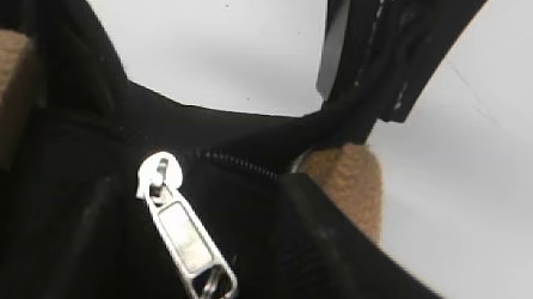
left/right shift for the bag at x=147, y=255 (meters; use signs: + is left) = 0.011
